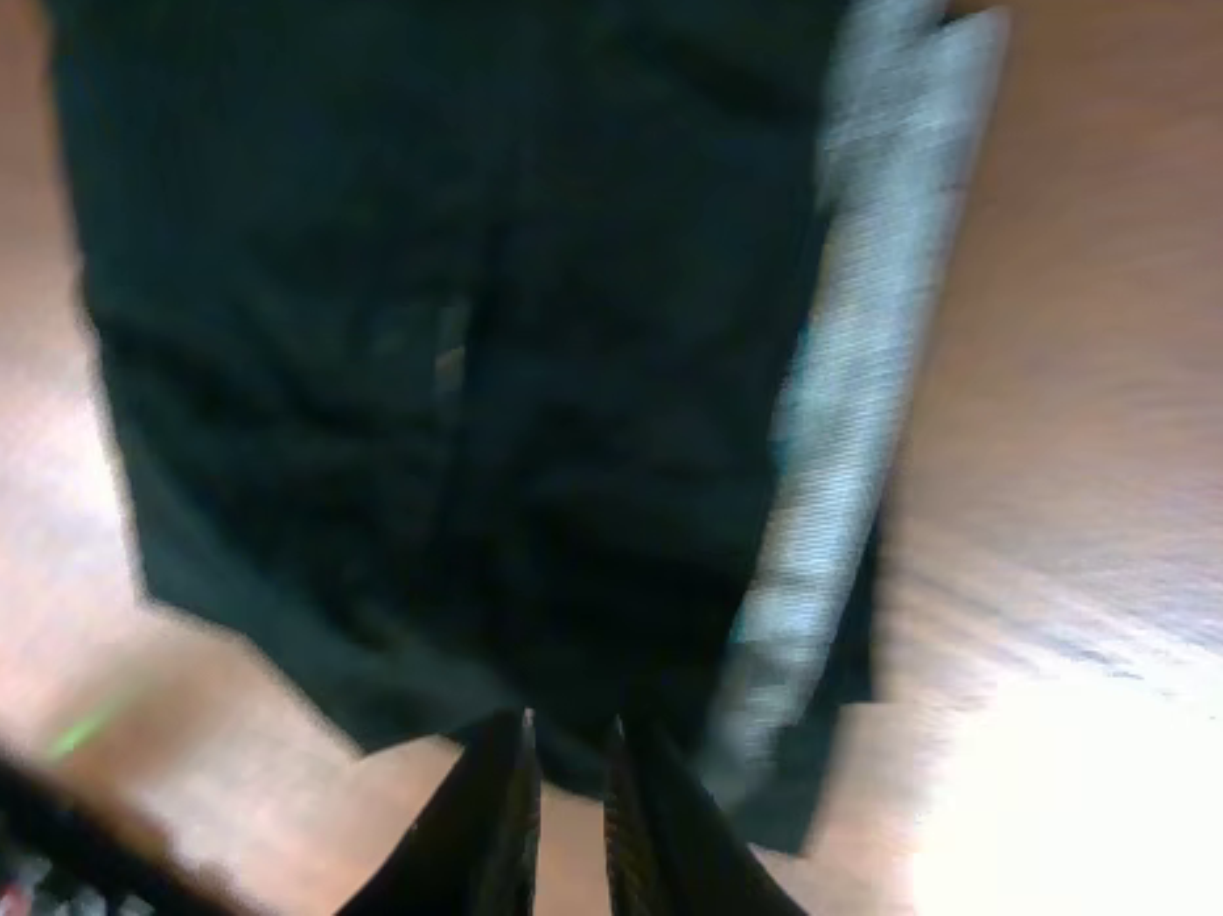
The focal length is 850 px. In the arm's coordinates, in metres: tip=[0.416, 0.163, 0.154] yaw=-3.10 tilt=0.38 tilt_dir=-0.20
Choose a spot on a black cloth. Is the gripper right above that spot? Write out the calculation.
Black cloth: pixel (452, 224)
Spot straight below the gripper: (782, 391)
Error right in the picture ≈ -0.100 m
Error up in the picture ≈ 0.040 m
Picture right, in the arm's axes = (cos(yaw), sin(yaw)) = (cos(-3.10), sin(-3.10)) = (-0.999, -0.042)
Picture up, in the arm's axes = (-sin(yaw), cos(yaw)) = (0.042, -0.999)
Move = error right × picture right + error up × picture up = -0.100 × (-0.999, -0.042) + 0.040 × (0.042, -0.999) = (0.102, -0.036) m
New position = tip + move = (0.416, 0.163) + (0.102, -0.036) = (0.518, 0.127) m
Length of the move = √(0.102² + (-0.036)²) = 0.108 m
Lined up (within 0.02 m)? 0.108 ≥ 0.02, so no
